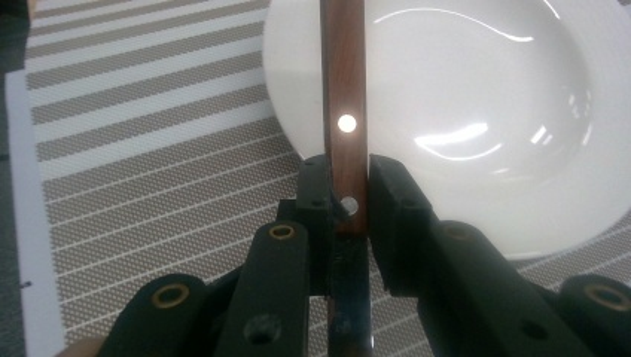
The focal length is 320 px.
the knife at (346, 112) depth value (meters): 0.097
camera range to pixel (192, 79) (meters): 0.193
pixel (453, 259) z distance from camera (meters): 0.065
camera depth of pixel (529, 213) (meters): 0.154
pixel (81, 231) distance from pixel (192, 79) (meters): 0.102
